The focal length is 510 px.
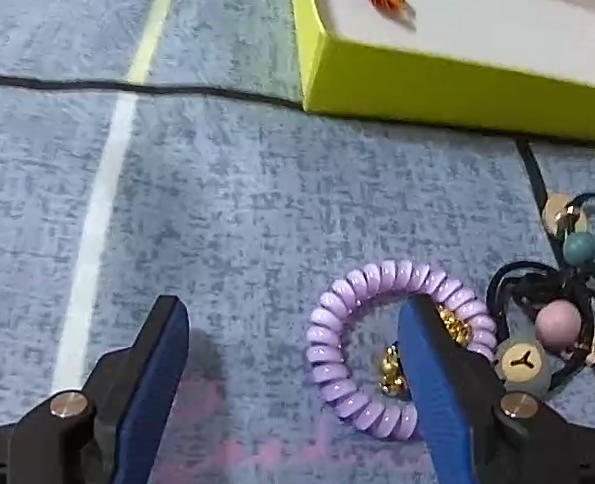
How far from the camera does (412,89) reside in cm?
16.9

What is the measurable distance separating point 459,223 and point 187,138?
95 mm

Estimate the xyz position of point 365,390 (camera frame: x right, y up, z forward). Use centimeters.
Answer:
(1.8, -3.9, 12.8)

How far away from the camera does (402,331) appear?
121 mm

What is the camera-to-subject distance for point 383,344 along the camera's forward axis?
13.6cm

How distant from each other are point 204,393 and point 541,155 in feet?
0.519

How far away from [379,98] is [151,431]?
0.439 feet

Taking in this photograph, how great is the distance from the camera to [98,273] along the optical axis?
130 millimetres

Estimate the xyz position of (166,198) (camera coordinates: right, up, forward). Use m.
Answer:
(-0.039, 0.013, 0.148)

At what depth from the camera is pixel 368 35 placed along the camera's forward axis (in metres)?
0.211

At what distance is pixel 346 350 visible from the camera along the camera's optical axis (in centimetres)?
13.4

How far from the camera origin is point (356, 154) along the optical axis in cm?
17.1

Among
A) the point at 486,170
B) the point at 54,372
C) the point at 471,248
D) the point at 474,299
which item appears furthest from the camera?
the point at 486,170

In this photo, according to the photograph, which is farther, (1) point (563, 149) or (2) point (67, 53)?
(1) point (563, 149)

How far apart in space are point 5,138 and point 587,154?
9.11 inches

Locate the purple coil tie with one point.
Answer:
[392,341]

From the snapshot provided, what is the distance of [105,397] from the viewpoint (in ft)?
0.268

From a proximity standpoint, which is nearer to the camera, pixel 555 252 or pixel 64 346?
pixel 64 346
